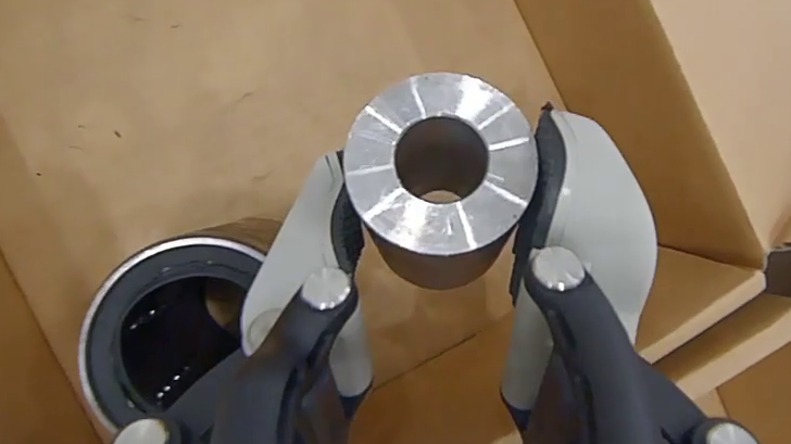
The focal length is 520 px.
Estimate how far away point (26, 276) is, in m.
0.169
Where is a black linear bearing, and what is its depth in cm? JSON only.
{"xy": [163, 327], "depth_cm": 12.2}
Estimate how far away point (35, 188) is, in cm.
17.1
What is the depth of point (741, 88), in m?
0.151
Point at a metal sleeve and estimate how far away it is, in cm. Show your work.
Position in the image: (434, 248)
Opposite edges: (364, 224), (529, 123)
Size in pixels = √((529 - 364)² + (224 - 123)²) = 193 px
Physical size ≈ 4.0 cm
Depth = focal length · physical size / size in pixels = 520 · 4.0 / 193 = 10.8 cm
